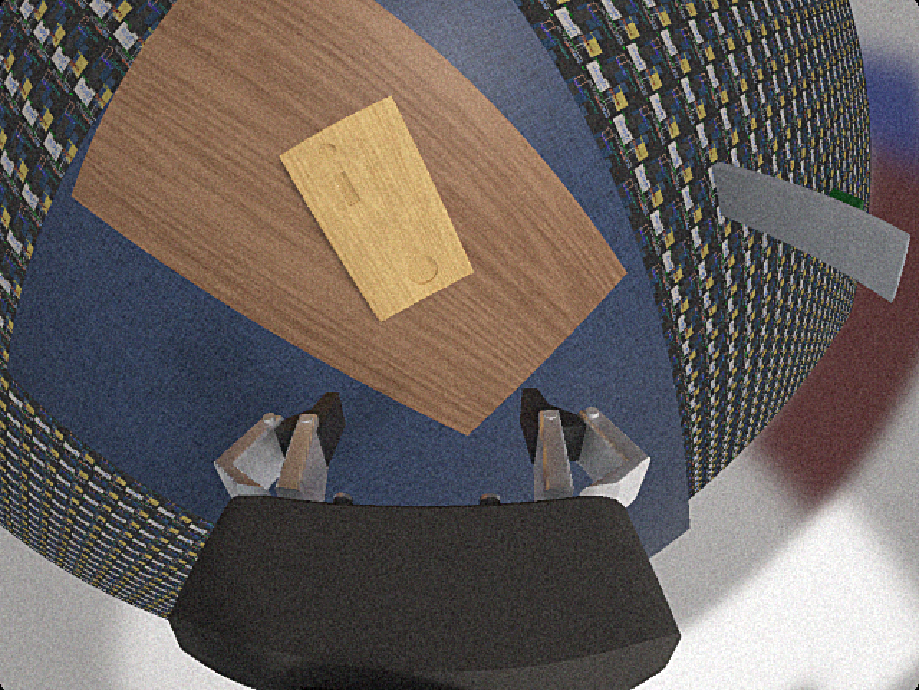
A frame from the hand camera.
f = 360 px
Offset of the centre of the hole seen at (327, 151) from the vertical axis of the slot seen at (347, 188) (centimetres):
2.9 cm
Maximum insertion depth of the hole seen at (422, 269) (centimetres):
0.3 cm
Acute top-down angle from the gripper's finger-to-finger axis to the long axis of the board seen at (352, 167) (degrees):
68 deg
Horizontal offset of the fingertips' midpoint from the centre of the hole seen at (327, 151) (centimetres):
10.1 cm
